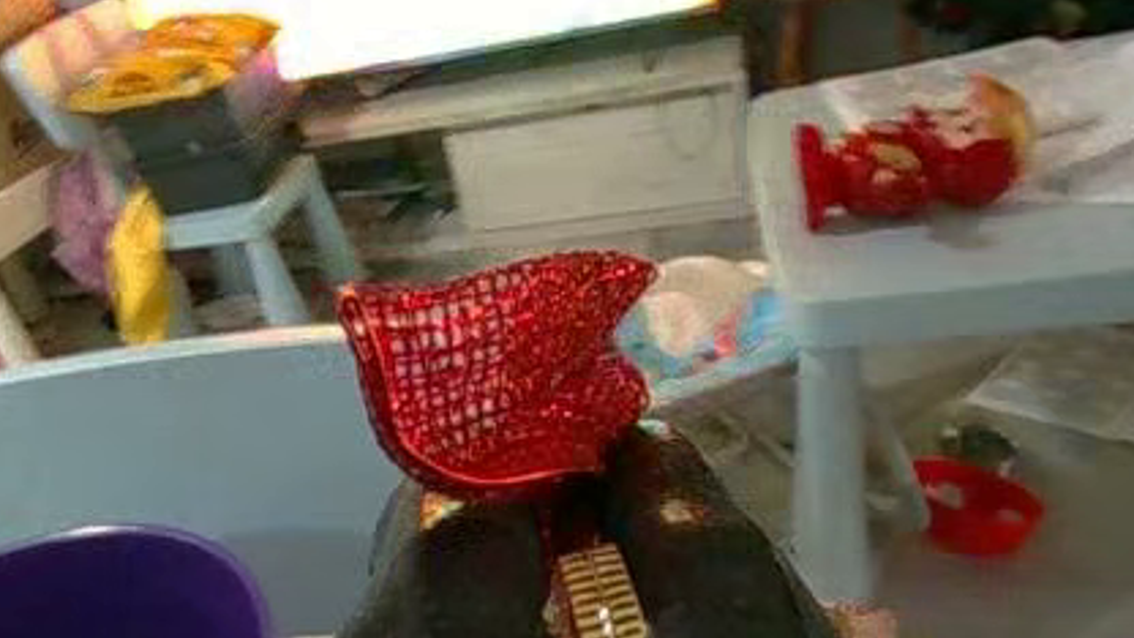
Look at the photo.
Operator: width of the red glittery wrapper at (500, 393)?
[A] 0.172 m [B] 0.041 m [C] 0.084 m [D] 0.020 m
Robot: D
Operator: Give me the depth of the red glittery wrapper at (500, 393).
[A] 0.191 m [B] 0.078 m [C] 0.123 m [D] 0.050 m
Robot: B
